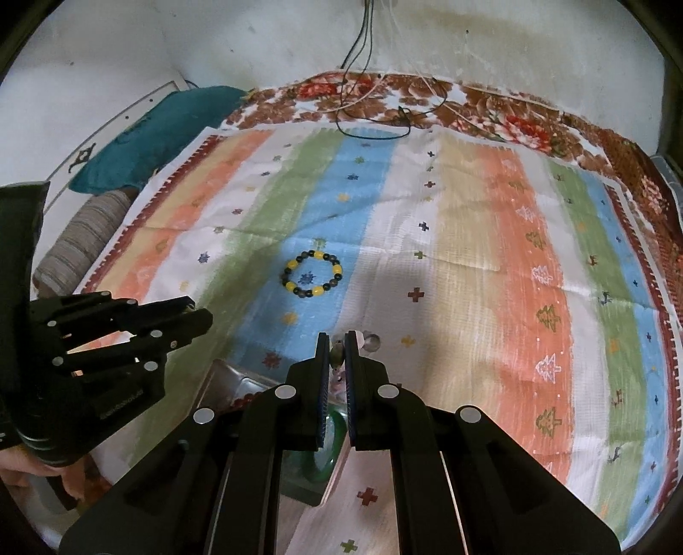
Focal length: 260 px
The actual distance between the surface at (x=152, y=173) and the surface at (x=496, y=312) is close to 86 centimetres.
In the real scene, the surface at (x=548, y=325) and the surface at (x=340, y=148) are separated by 51 centimetres, point to point.
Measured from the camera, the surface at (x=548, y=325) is 25 centimetres away.
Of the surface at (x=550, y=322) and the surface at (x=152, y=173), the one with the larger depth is the surface at (x=152, y=173).
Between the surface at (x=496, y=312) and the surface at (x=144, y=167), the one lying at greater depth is the surface at (x=144, y=167).
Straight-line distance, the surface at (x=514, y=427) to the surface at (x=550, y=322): 14 centimetres.
